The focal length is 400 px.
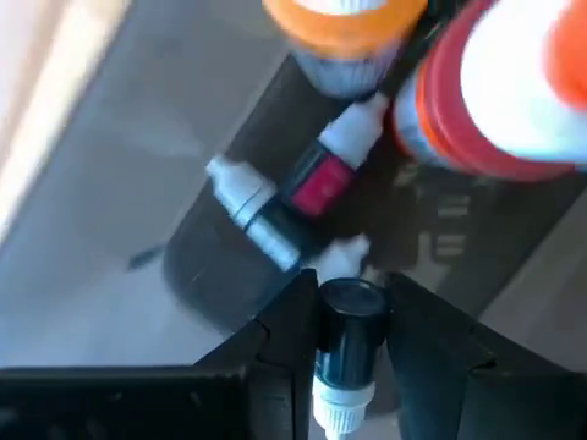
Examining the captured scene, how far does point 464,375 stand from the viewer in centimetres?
6.1

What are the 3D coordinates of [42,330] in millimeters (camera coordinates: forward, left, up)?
(183, 111, -49)

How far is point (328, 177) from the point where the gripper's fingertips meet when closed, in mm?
44

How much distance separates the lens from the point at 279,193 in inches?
5.67

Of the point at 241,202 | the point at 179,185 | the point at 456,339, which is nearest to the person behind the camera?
the point at 456,339

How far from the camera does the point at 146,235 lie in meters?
0.168

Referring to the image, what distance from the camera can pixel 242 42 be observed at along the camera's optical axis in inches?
5.88

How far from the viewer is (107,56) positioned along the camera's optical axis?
0.158m

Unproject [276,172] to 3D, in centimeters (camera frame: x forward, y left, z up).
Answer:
(15.6, 0.6, 1.8)

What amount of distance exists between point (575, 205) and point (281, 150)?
0.115 m

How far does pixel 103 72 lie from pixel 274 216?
8.9 cm

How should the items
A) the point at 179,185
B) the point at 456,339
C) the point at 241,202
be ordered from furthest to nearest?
1. the point at 179,185
2. the point at 241,202
3. the point at 456,339

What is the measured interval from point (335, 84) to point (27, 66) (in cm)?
12.3

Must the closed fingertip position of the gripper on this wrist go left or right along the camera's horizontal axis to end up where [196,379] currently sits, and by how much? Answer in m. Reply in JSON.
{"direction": "left", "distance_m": 0.027}

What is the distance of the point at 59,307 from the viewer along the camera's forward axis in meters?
0.180

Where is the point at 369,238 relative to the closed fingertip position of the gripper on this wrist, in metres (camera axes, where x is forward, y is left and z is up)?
(0.047, -0.012, 0.013)

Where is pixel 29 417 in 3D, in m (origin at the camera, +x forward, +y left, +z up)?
(0.036, 0.023, -0.017)

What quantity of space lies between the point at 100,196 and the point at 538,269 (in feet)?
0.587

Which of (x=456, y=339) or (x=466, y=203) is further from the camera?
(x=466, y=203)

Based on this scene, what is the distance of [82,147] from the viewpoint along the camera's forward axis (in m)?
0.165

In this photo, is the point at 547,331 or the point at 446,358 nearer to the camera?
the point at 446,358

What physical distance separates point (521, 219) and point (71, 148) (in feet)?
0.593

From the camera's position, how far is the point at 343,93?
14.1 cm

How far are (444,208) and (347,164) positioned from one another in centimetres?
4.4

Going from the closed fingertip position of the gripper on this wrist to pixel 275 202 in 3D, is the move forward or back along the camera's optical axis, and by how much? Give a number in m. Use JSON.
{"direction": "forward", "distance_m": 0.035}

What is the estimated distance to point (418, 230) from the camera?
152 mm

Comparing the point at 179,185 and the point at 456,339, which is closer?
the point at 456,339
